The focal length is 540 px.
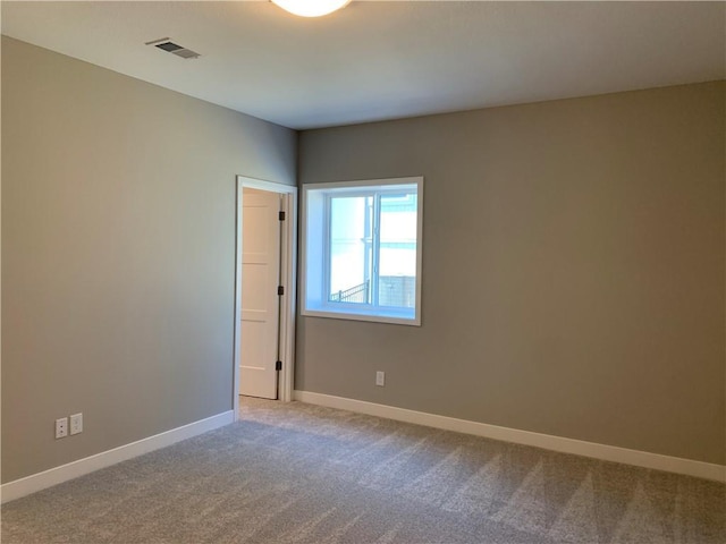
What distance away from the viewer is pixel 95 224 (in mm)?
3277

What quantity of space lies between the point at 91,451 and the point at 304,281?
2.21 metres

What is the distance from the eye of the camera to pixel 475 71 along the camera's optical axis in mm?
3219

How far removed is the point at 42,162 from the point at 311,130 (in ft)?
7.77

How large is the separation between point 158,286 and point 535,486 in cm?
273

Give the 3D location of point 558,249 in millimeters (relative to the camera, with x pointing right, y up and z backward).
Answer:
(1370, 155, -3779)

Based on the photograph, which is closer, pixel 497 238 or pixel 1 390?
pixel 1 390

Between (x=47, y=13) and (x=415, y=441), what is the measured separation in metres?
3.39

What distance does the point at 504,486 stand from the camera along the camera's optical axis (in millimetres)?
3186

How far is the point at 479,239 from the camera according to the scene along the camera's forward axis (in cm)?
408

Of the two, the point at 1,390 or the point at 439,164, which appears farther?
the point at 439,164

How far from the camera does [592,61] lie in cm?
301

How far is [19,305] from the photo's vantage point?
2910mm

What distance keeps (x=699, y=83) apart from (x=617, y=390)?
201cm

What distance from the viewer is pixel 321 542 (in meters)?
2.52

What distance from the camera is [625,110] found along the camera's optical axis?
3549 mm

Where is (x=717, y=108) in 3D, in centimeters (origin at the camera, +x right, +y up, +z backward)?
(215, 100, -328)

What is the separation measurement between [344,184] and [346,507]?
2.70 meters

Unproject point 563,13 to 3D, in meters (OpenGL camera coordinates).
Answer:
(0.89, 1.16, -2.41)

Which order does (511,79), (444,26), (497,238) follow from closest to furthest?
(444,26) < (511,79) < (497,238)

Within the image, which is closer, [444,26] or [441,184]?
[444,26]

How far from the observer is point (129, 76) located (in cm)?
343

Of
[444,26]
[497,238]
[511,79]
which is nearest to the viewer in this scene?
[444,26]
